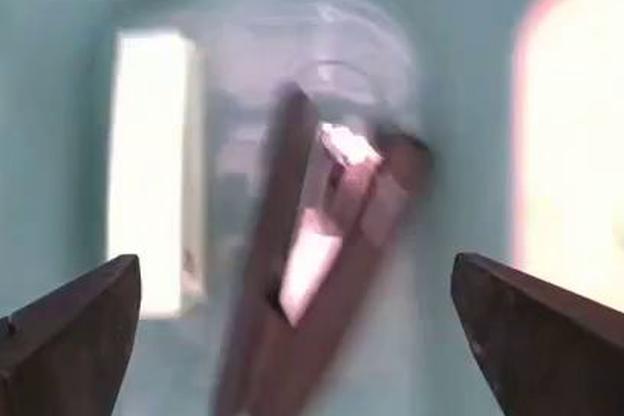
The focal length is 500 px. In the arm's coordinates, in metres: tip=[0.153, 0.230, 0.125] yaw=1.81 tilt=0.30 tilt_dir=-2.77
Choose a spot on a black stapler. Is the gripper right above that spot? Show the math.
Black stapler: pixel (344, 181)
Spot straight below the gripper: (283, 215)
Offset right in the picture ≈ 0.025 m
Offset up in the picture ≈ 0.014 m
Picture right, in the arm's axes = (cos(yaw), sin(yaw)) = (cos(1.81), sin(1.81)) = (-0.237, 0.972)
Picture up, in the arm's axes = (-sin(yaw), cos(yaw)) = (-0.972, -0.237)
Move = offset right * picture right + offset up * picture up = 0.025 * (-0.237, 0.972) + 0.014 * (-0.972, -0.237) = (-0.020, 0.021) m
Goal = tip + move = (0.153, 0.230) + (-0.020, 0.021) = (0.133, 0.251) m
Distance to move = sqrt((-0.020)^2 + 0.021^2) = 0.029 m
Lined up (within 0.02 m)? 0.029 >= 0.02, so no
